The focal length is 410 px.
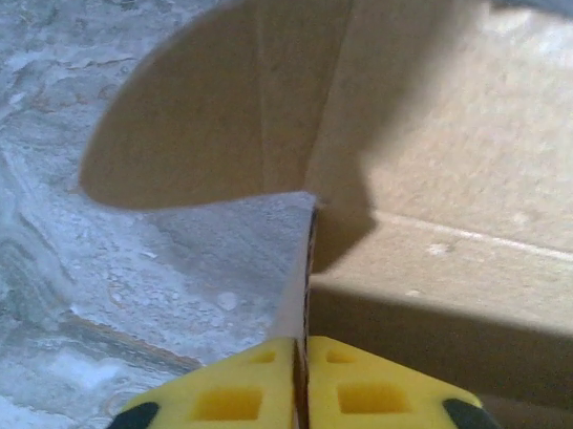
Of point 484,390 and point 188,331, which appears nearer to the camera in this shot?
point 484,390

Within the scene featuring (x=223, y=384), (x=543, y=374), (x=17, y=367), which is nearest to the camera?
(x=223, y=384)

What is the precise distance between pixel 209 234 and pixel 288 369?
0.180m

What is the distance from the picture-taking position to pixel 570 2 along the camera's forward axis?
33.3 cm

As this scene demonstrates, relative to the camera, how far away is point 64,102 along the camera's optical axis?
11.03 inches

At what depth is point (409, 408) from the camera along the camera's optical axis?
63 mm

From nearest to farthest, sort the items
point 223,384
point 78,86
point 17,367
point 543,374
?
point 223,384 < point 543,374 < point 17,367 < point 78,86

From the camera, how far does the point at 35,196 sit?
253 millimetres

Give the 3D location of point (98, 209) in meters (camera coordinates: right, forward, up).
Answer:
(-0.114, 0.251, 0.003)

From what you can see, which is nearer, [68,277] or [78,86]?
[68,277]

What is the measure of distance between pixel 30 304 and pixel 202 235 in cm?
10.0

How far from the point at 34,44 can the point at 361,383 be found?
339 mm

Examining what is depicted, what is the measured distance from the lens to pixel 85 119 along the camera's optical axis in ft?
0.904

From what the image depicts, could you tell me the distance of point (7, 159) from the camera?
0.262 m

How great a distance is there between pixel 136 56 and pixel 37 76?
0.070 metres

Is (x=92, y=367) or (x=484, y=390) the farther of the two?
(x=92, y=367)

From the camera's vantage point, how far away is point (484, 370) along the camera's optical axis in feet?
0.483

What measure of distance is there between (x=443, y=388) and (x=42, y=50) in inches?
13.40

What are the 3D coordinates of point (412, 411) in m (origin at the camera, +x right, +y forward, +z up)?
(0.019, 0.061, -0.029)

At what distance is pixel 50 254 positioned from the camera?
9.44 inches

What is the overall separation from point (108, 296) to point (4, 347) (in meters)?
0.057

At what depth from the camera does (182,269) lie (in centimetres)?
23.9

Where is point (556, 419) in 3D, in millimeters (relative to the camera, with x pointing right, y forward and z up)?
(98, 149, -75)
